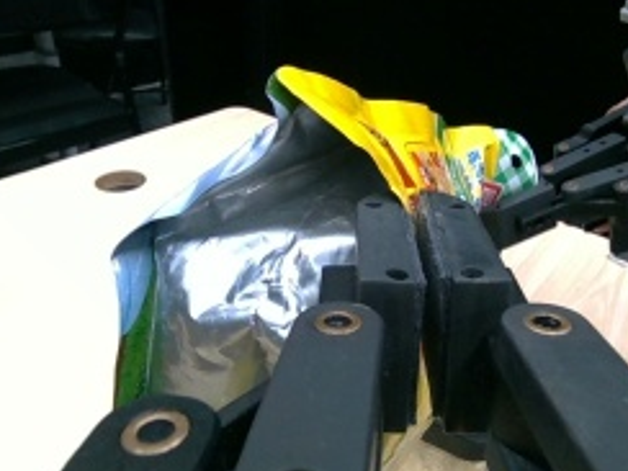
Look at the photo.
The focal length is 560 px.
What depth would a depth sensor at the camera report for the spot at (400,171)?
Approximately 5.7 inches.

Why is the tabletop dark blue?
It isn't; it's a pale, whitish wood color.

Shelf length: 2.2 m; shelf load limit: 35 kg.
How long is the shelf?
2.2 m

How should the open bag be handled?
Grip its edge gently and keep it upright.

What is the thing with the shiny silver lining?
An open foil-lined bag.

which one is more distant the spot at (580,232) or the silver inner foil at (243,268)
Probably the spot at (580,232).

